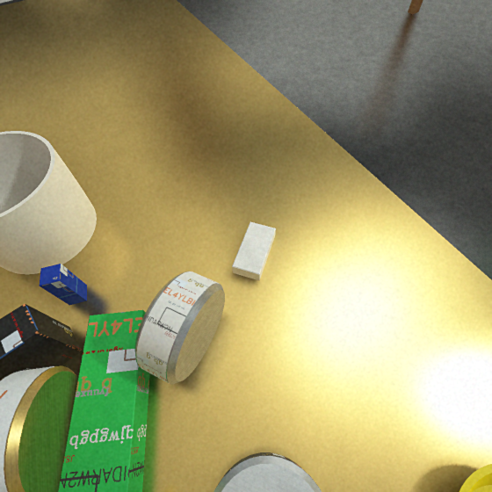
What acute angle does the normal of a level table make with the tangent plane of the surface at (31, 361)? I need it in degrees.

0

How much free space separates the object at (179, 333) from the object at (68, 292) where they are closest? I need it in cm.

10

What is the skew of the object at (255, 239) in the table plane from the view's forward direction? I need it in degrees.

22

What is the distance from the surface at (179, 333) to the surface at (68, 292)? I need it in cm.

15

